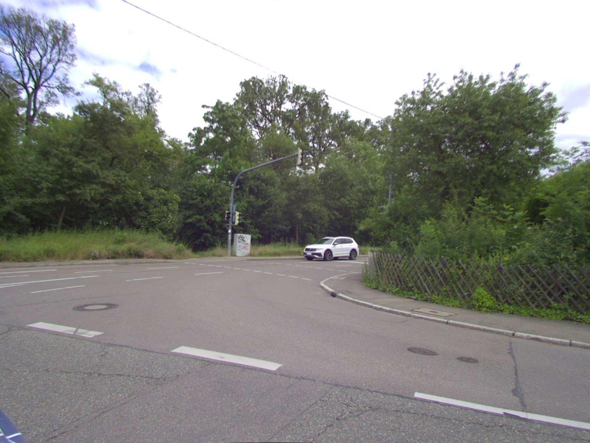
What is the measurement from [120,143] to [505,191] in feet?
70.4

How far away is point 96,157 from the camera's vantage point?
21.5 metres

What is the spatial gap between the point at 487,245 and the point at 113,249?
56.2 feet

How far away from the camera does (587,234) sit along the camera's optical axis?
8156 millimetres

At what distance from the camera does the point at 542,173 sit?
13.4 meters

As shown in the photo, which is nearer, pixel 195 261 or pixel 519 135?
pixel 519 135

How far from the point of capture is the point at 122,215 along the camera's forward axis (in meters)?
22.9

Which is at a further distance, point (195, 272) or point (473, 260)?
point (195, 272)

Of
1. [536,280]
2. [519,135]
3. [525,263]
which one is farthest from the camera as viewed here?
[519,135]

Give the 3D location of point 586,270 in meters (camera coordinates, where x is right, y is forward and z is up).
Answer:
(5.72, 7.55, -0.94)

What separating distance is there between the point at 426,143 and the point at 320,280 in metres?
6.22

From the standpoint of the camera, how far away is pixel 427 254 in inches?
425

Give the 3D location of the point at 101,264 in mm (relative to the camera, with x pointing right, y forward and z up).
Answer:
(-9341, 17257, -1996)

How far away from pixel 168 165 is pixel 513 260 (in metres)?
24.7

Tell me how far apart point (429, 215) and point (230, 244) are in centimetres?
1504

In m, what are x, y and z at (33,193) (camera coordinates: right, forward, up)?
(-14.56, 19.70, 1.48)

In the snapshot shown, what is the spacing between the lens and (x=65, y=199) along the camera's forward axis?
65.8 feet

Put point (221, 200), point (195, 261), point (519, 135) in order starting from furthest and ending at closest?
point (221, 200)
point (195, 261)
point (519, 135)

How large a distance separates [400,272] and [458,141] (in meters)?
5.17

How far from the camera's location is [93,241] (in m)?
19.7

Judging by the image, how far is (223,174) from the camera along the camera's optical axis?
97.8 feet

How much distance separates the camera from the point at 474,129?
12177mm
